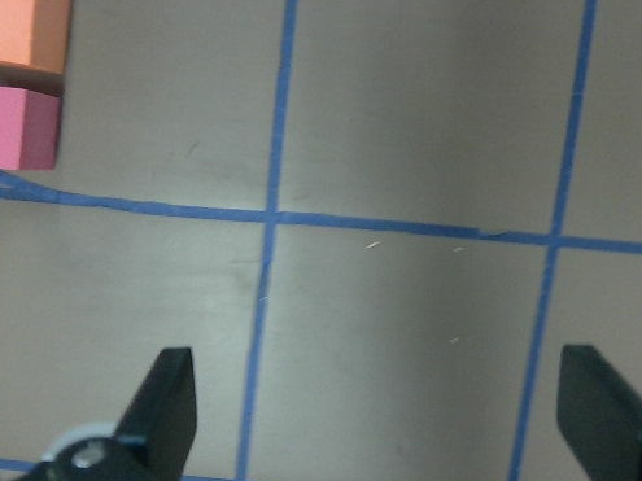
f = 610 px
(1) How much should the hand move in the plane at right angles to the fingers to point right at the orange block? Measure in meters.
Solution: left: 0.25, up: 0.12
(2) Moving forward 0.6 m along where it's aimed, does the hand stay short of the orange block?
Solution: no
